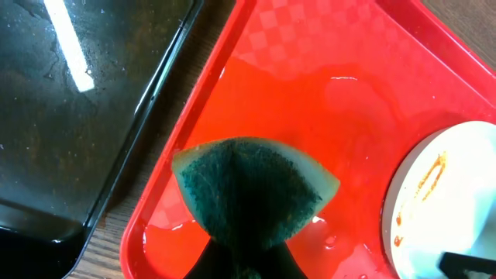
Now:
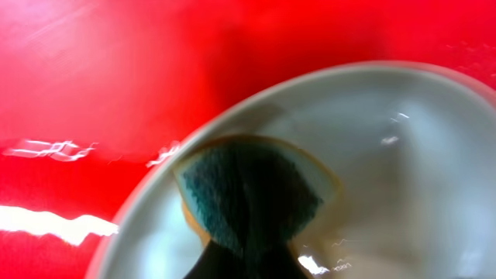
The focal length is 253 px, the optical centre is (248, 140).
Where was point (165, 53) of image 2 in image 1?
[311, 46]
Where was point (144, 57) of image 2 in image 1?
[304, 45]
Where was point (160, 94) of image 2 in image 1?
[305, 61]
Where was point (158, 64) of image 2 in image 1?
[308, 49]
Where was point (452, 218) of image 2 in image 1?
[412, 157]
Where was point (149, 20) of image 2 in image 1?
[309, 32]
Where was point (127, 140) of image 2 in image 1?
[288, 76]
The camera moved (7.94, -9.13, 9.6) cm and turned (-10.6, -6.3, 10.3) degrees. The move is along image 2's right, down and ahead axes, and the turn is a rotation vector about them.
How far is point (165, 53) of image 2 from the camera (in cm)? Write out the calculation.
Same point in image 1: (311, 46)
Lens distortion: small
Corrected for the turn = (311, 46) rotated by (10.6, 6.3, -10.3) degrees = (324, -30)
Parallax in x = 324 - 165 = 159 px
Pixels from centre = 324 - 248 = 76 px
Depth = (focal length * move right - pixels from centre * move ahead) / parallax = (253 * 7.94 - 76 * 9.6) / 159 = (2008.82 - 729.6) / 159 = 1279.22 / 159 = 8.0 cm
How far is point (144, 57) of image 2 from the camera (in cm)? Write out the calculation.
Same point in image 1: (304, 45)
Lens distortion: small
Corrected for the turn = (304, 45) rotated by (10.6, 6.3, -10.3) degrees = (316, -29)
Parallax in x = 316 - 144 = 172 px
Pixels from centre = 316 - 248 = 68 px
Depth = (focal length * move right - pixels from centre * move ahead) / parallax = (253 * 7.94 - 68 * 9.6) / 172 = (2008.82 - 652.8) / 172 = 1356.02 / 172 = 7.9 cm
